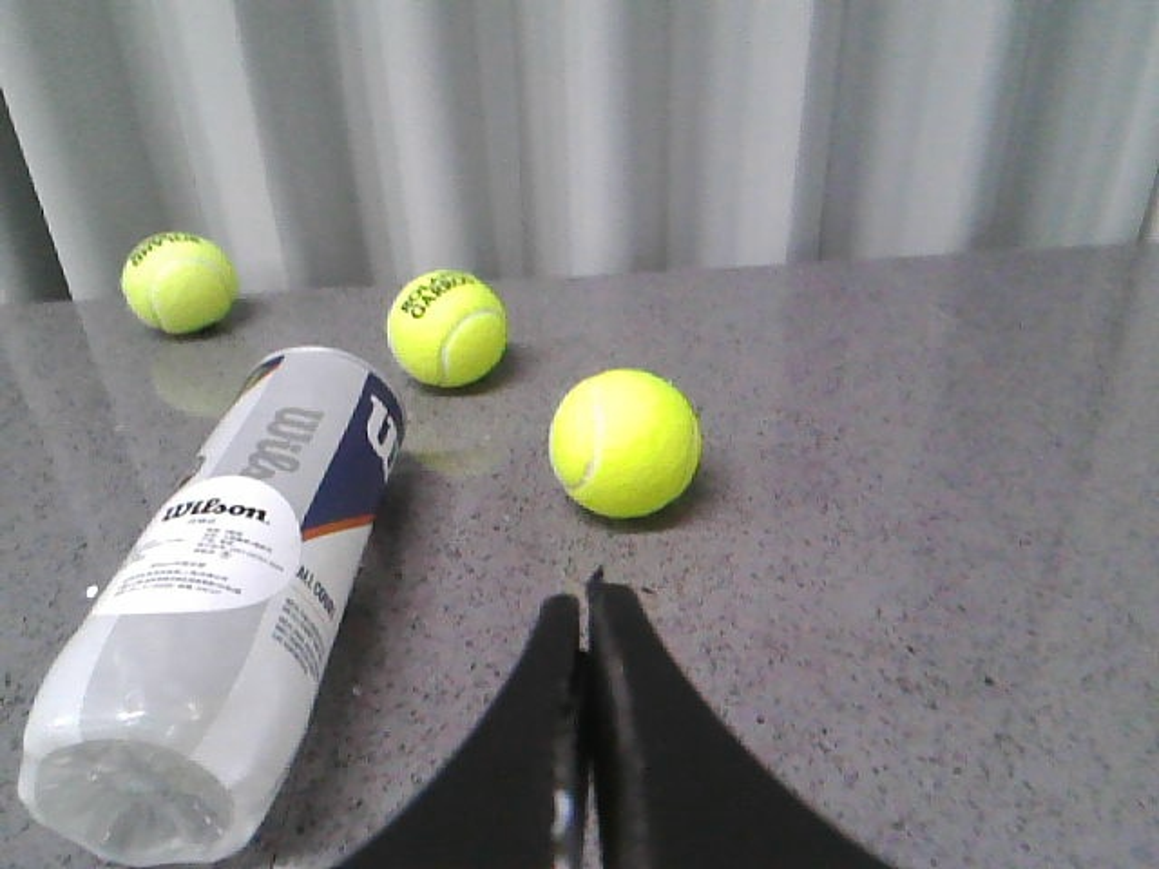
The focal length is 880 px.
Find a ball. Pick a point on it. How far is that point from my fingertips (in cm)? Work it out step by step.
Where the fingertips would meet: at (591, 656), depth ≈ 11.7 cm
Ball: at (627, 444), depth ≈ 35.8 cm
Forward = object depth - fingertip depth = 35.8 - 11.7 = 24.1 cm
Right of the fingertips ≈ 1.6 cm
Down from the fingertips ≈ -2.0 cm
Distance = √(forward² + right² + down²) = √(24.1² + 1.6² + (-2.0)²) = 24.2 cm
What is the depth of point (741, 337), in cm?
55.1
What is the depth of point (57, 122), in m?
0.61
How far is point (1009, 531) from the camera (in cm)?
37.0
